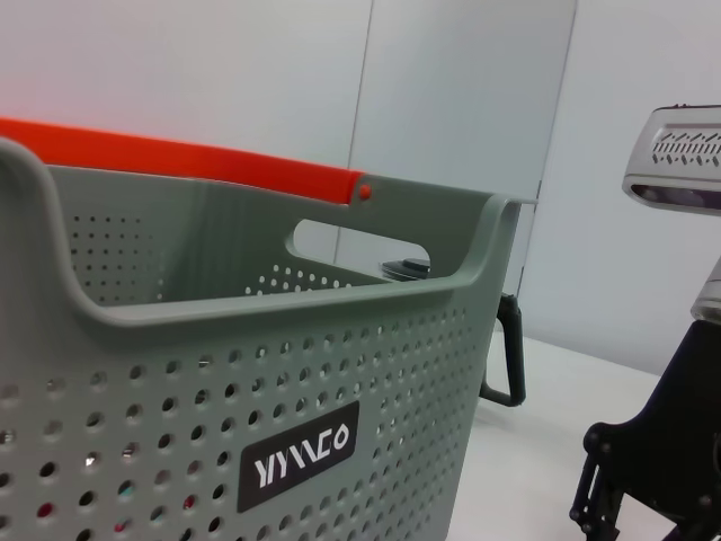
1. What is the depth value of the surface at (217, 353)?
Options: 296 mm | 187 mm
187 mm
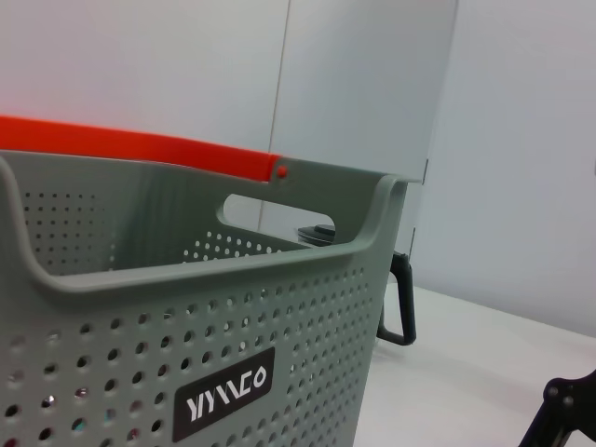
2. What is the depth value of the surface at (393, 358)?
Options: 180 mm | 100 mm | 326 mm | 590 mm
590 mm
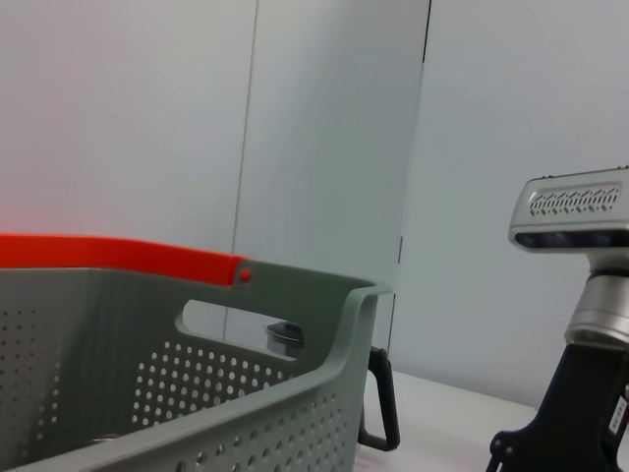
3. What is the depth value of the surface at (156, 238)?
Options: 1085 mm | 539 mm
539 mm
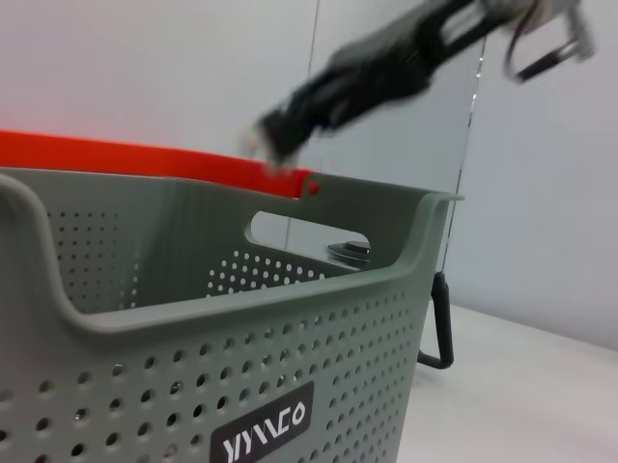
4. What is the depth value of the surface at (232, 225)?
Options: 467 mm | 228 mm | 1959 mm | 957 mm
467 mm
